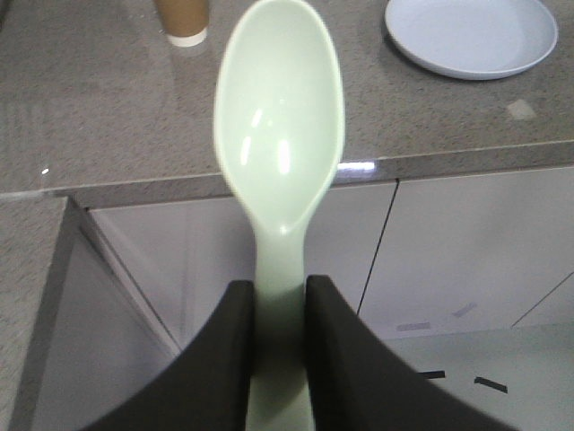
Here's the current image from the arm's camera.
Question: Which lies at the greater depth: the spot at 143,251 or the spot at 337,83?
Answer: the spot at 143,251

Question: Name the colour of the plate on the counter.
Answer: White

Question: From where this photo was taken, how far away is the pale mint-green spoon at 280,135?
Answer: about 11.6 cm

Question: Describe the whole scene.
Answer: A dark gripper holds a pale mint-green spoon upright in front of the camera. Behind it is a speckled grey-brown counter with plain pale cabinet fronts below. A white plate and the lower part of a brown cup-like object are on the counter.

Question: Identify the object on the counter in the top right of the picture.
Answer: A plate

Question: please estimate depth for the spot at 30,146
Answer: about 54.4 cm

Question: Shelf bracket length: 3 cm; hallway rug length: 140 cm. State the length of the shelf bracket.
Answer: 3 cm

